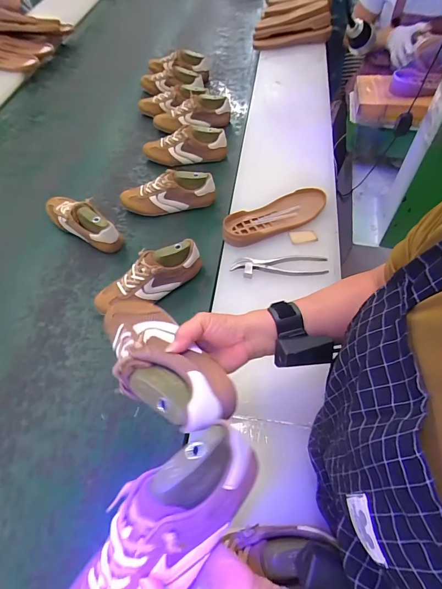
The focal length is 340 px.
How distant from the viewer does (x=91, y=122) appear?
124.6 cm

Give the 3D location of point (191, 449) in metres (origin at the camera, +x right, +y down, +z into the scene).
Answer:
(-0.027, 0.144, 0.319)

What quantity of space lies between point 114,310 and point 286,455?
0.33m

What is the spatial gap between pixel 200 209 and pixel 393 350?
0.71m

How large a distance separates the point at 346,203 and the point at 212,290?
0.56m

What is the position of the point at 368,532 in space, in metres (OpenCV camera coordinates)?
(0.107, 0.173, 0.249)

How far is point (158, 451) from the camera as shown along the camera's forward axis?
0.56 m

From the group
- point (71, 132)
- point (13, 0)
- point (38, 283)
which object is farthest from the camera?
point (13, 0)

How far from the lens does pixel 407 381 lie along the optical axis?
24.8 cm

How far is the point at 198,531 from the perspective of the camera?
301mm

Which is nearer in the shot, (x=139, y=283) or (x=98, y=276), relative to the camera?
(x=139, y=283)

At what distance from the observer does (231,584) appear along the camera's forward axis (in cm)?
29.5

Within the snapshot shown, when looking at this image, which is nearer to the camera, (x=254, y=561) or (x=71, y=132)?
(x=254, y=561)

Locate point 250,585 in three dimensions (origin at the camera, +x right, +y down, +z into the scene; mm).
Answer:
(25, 252, 297)

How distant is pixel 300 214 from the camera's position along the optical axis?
780mm

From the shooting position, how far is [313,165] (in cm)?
96.3

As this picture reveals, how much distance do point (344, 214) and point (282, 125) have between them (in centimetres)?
33.1

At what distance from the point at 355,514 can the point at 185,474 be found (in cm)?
14.1

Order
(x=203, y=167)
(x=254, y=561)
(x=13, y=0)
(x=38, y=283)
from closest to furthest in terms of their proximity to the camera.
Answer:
(x=254, y=561) < (x=38, y=283) < (x=203, y=167) < (x=13, y=0)

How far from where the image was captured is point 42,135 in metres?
1.14

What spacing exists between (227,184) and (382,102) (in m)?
0.45

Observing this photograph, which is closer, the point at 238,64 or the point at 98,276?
the point at 98,276

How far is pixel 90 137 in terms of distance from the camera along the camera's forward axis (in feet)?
3.77
